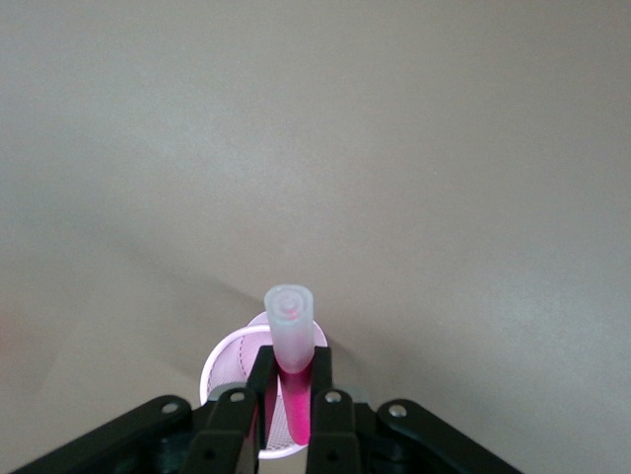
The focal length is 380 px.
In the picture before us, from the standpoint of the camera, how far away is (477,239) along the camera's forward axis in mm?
348

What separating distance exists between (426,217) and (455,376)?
0.15 m

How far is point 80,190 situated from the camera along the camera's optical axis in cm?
35.6

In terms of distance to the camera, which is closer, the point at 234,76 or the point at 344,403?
the point at 344,403

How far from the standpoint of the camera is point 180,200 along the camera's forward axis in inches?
13.93

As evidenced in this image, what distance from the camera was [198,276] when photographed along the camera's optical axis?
352mm

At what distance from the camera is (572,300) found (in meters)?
0.34

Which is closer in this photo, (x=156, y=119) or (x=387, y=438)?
(x=387, y=438)

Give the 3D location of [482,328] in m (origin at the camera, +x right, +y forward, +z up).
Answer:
(0.149, 0.346, -0.079)

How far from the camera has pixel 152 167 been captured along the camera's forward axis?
0.35 m

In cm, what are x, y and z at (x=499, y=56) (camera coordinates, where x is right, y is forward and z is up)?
(16.8, 35.2, 17.1)

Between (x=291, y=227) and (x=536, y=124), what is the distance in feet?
0.81

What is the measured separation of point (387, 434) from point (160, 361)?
0.30 m

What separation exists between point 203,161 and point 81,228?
131mm

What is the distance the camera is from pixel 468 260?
348 millimetres

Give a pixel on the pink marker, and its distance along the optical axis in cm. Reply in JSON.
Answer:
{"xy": [293, 370], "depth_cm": 14.5}

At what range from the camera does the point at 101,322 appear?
35.2 cm
